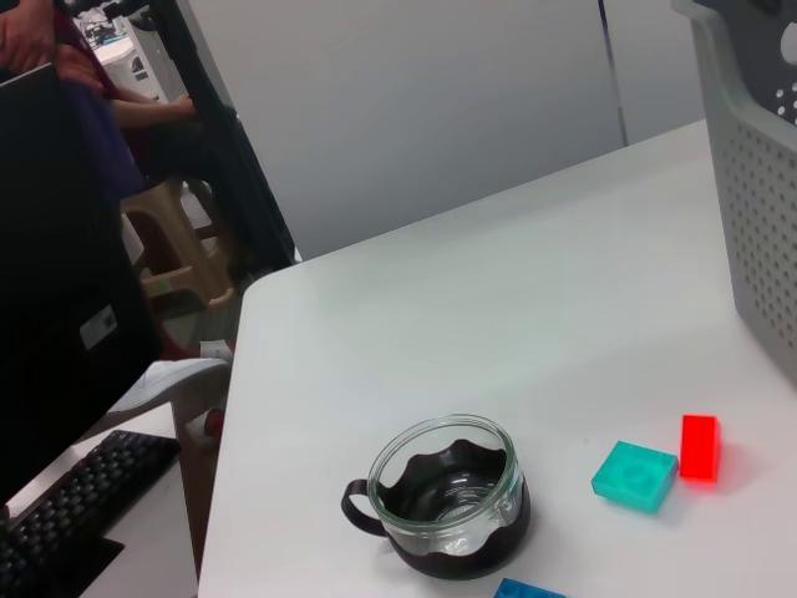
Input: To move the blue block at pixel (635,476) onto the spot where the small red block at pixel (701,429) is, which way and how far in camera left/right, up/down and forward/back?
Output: right 3.2 centimeters; up 2.3 centimeters; forward 0.1 centimeters
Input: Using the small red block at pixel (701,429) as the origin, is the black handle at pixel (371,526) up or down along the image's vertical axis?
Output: down
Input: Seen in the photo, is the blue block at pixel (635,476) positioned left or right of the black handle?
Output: right
